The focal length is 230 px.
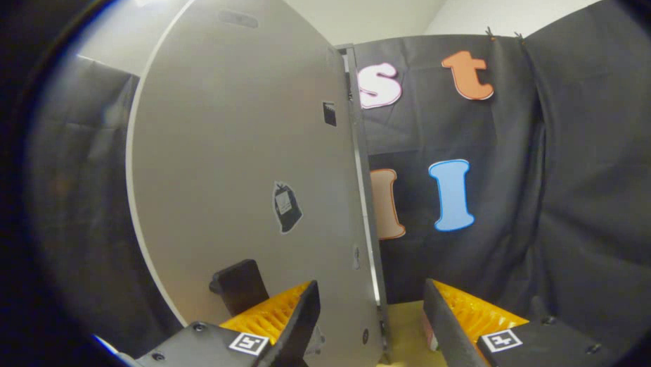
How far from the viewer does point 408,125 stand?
0.823 m

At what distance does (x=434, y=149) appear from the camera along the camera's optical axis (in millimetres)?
791

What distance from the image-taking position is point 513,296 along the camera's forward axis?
0.695 meters

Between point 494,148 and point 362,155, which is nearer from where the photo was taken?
point 362,155

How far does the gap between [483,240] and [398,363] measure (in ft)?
2.096

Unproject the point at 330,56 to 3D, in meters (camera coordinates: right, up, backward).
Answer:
(-0.006, 0.261, -0.358)

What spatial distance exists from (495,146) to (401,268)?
0.701 meters

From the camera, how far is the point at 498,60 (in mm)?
645

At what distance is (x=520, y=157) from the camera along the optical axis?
649 millimetres

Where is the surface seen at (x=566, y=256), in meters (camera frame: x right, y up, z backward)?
(0.895, -0.320, -0.460)

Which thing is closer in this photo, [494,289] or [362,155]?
[362,155]

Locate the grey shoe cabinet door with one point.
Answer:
(237, 164)

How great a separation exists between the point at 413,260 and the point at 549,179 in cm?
70.7

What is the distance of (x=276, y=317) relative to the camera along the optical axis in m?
0.103

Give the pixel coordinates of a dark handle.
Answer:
(239,284)

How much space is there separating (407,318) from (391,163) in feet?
2.320

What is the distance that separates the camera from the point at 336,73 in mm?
380

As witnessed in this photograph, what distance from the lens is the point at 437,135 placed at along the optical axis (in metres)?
0.784

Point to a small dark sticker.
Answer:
[286, 208]
